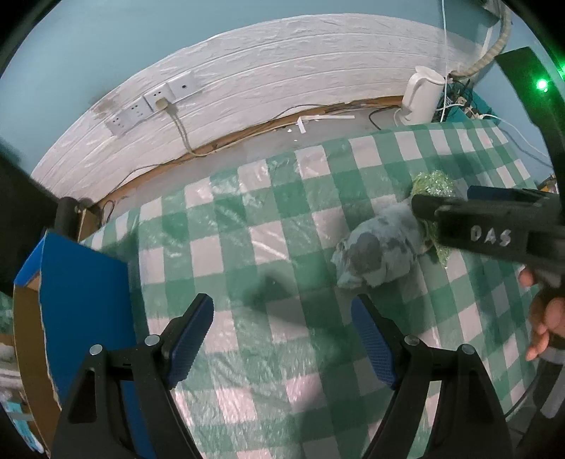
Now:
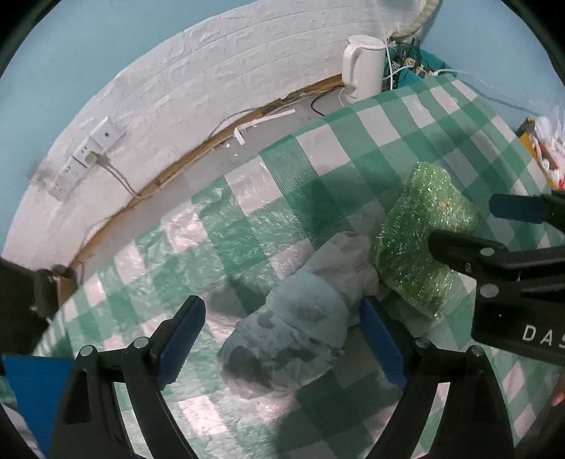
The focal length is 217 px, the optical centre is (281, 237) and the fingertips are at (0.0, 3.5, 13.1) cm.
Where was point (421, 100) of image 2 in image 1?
[468, 135]
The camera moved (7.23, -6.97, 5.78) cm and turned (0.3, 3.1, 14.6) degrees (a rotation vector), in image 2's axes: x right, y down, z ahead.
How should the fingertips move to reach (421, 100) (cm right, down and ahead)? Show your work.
Same point in image 1: (468, 135)
Lens distortion: too large to triangulate
Depth ≈ 15.7 cm
Right of the camera ≈ 14.6 cm
Down from the camera ≈ -14.3 cm
Offset = (right, down, depth) - fingertips = (14.6, -14.3, 15.7) - (0.0, 3.5, 13.1) = (14.6, -17.8, 2.6) cm
Would closing now pinch that exact spot? no
